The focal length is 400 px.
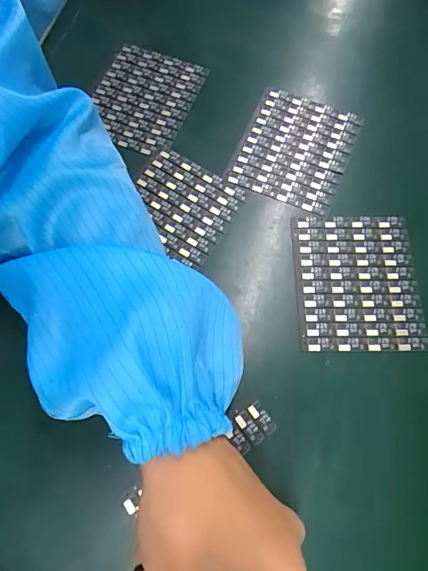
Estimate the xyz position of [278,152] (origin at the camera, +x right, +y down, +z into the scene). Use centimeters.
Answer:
(5.2, -10.7, 32.7)

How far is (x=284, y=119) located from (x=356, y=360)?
203 mm

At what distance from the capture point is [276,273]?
291 mm

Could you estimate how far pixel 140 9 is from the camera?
0.486m

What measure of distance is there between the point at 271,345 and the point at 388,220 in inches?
5.14

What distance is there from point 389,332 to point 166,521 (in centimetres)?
18.6

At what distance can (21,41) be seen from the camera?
0.244m

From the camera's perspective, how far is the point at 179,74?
0.357 m

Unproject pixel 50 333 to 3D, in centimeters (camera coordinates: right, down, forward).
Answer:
(-8.1, 2.4, 20.0)

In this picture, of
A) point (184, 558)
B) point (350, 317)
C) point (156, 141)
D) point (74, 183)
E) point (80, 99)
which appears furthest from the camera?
point (156, 141)

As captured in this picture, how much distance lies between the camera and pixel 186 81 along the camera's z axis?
355 mm

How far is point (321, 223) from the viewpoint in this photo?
0.304 m

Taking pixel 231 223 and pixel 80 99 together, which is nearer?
pixel 80 99

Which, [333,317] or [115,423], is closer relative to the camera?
[115,423]

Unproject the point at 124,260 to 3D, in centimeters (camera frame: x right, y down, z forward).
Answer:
(-4.5, -1.3, 20.4)

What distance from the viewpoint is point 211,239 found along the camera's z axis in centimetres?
29.9

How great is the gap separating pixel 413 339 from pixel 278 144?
0.589ft

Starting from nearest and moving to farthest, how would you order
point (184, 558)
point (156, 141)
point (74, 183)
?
point (184, 558), point (74, 183), point (156, 141)

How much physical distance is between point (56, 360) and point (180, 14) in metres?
0.447

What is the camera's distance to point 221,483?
0.606 feet

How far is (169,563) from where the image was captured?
175 mm

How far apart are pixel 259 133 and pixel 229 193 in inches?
2.52

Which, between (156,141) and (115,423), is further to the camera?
(156,141)
